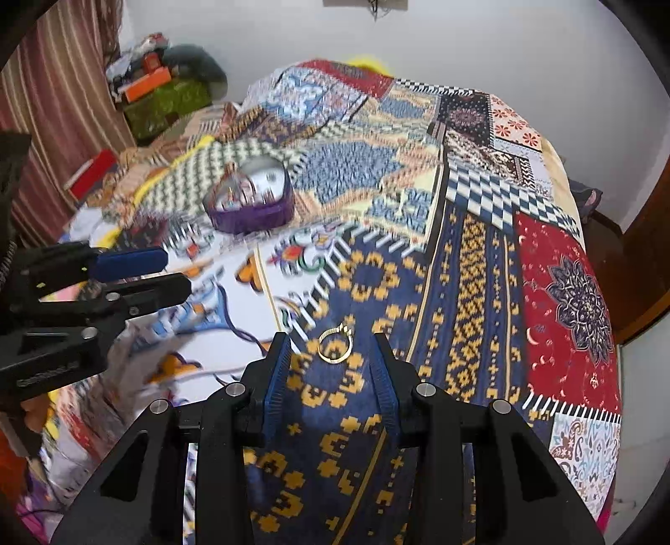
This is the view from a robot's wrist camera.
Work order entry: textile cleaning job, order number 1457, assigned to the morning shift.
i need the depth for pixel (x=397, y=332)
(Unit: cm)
It's roughly 14.4 cm from the lens.
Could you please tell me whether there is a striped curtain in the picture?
Yes, a striped curtain hangs on the left side.
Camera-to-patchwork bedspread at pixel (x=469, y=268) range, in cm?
Depth: 17.7 cm.
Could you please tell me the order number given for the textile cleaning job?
The order number is 1457.
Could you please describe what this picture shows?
Black gripper jaws reach over a bed with a colourful patchwork cover, on which a gold-coloured ring and an open purple box are lying, with a striped curtain and a pale wall behind.
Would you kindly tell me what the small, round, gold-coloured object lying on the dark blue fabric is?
It looks like a gold-coloured ring.
